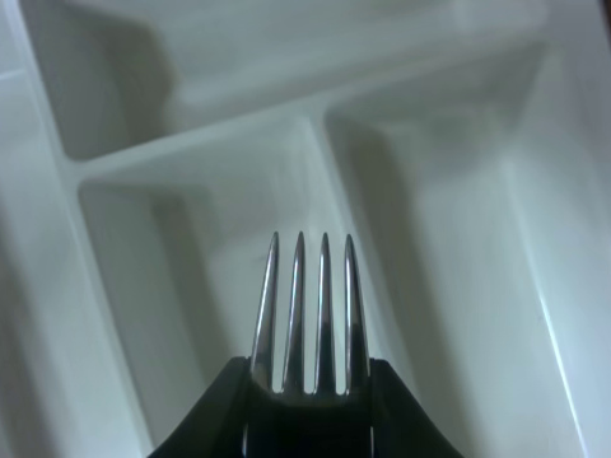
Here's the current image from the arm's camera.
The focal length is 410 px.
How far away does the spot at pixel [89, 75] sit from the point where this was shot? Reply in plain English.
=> Maybe 193 millimeters.
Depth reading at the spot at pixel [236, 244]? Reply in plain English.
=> Somewhere near 209 millimeters.
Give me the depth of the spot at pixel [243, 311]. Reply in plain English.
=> 210 millimeters or so.
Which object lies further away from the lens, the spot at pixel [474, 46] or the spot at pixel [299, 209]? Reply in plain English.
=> It's the spot at pixel [299, 209].
